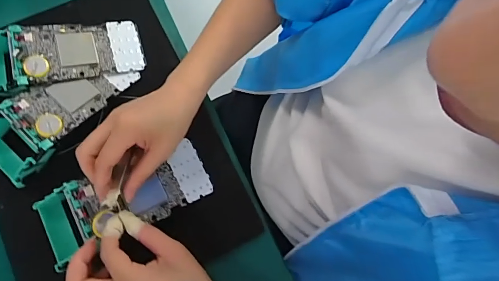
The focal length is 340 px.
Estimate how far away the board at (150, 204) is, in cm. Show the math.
Opposite edges: (46, 235), (198, 155)
True size: about 17.2 cm
Size in the image = sqrt((198 - 46)^2 + (235 - 155)^2) = 172 px
Depth = focal length * true size / size in the image = 340 * 17.2 / 172 = 34.0 cm
